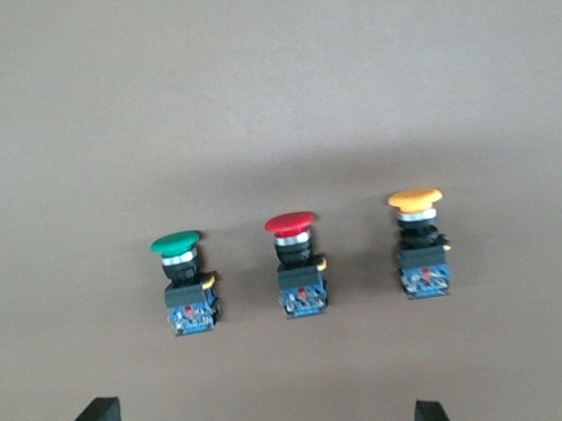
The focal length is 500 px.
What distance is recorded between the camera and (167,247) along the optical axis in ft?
1.27

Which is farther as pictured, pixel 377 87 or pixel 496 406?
pixel 496 406

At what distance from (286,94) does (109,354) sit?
272 mm

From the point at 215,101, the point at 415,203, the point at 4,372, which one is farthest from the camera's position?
the point at 4,372

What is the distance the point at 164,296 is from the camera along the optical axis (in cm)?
39.7

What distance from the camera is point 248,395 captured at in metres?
0.43

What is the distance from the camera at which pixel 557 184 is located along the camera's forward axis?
37.6 centimetres

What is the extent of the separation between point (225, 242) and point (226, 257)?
13mm

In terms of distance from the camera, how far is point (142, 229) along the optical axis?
0.42 meters

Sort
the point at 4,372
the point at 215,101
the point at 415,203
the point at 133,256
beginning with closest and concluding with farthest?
the point at 415,203 → the point at 215,101 → the point at 133,256 → the point at 4,372

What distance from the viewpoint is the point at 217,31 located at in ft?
1.27

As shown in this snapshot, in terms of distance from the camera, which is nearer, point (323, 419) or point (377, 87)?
point (377, 87)

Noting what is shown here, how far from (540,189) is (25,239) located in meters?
0.42

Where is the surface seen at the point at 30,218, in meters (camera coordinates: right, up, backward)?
(-0.211, -0.008, -0.430)

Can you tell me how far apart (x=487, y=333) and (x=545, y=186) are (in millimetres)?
128

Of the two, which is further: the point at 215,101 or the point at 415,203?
the point at 215,101

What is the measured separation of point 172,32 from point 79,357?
289 mm

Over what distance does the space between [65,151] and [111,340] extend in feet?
0.54

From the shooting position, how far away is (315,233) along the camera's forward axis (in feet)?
1.33

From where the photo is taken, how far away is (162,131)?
0.41 metres

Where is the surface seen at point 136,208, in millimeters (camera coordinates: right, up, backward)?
(-119, 1, -418)

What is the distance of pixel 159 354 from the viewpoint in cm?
43.8

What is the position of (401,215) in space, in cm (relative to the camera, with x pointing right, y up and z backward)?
(9.0, -0.4, -37.2)
